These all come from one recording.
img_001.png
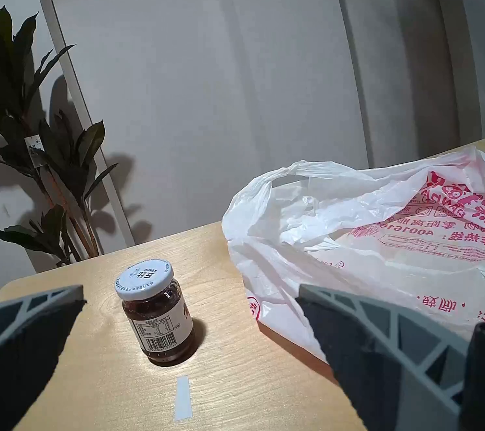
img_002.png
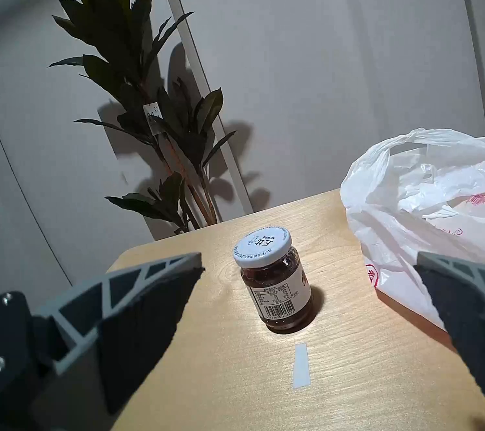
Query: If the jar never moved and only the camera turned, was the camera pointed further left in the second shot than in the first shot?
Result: yes
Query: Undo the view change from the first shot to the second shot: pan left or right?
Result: right
